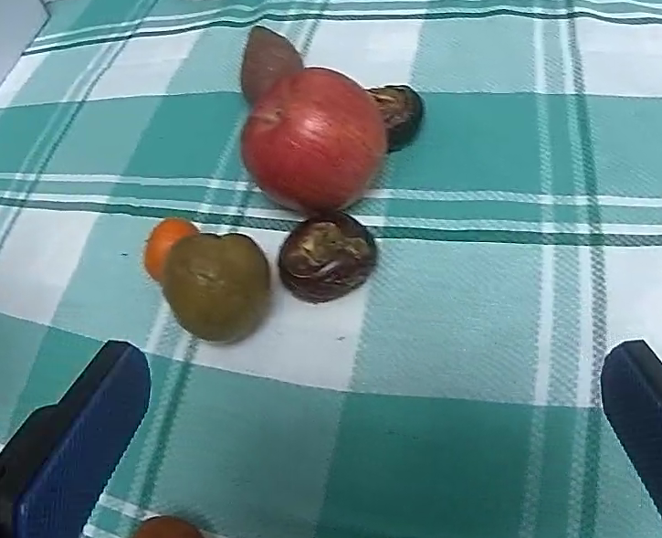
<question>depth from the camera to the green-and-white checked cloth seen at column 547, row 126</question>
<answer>The green-and-white checked cloth seen at column 547, row 126 sits about 0.273 m away.</answer>
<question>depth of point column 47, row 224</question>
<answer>Point column 47, row 224 sits about 0.325 m away.</answer>
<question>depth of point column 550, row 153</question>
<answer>Point column 550, row 153 sits about 0.264 m away.</answer>
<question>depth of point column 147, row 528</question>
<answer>Point column 147, row 528 sits about 0.192 m away.</answer>
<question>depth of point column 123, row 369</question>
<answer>Point column 123, row 369 sits about 0.104 m away.</answer>
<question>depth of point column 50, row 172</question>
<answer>Point column 50, row 172 sits about 0.353 m away.</answer>
